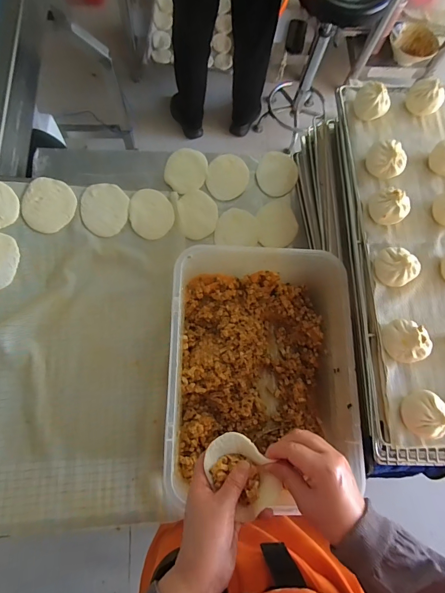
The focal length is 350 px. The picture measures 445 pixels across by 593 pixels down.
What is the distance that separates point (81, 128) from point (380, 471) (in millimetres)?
1573

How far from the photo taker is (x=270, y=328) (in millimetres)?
657

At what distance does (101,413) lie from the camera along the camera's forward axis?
56.7 centimetres

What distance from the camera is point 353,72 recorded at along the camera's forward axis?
1752 mm

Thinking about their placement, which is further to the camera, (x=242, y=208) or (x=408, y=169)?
(x=242, y=208)

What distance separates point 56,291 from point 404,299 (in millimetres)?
568

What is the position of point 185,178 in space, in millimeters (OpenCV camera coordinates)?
(-77, -241, 721)

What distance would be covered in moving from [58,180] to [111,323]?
0.288m

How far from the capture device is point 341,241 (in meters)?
0.618

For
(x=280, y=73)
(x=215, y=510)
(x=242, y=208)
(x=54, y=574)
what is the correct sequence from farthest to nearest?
1. (x=280, y=73)
2. (x=54, y=574)
3. (x=242, y=208)
4. (x=215, y=510)

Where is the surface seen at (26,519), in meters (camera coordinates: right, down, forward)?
(-0.303, 0.346, 0.506)

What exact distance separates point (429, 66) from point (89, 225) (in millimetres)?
1906

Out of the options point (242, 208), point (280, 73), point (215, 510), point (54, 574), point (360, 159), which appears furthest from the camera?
point (280, 73)

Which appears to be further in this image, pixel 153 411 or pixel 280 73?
pixel 280 73

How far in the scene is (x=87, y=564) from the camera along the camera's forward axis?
1217mm

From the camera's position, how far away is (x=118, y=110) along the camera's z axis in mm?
1327

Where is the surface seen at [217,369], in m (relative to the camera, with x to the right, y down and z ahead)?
(-0.009, 0.120, 0.560)

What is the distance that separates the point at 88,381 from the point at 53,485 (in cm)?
16.6

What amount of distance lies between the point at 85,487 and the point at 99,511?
0.043 metres

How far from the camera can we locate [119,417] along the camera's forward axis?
0.571m

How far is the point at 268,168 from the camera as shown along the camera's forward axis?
2.454ft

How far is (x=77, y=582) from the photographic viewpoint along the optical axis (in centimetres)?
118.6

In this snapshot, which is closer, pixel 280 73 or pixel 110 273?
pixel 110 273
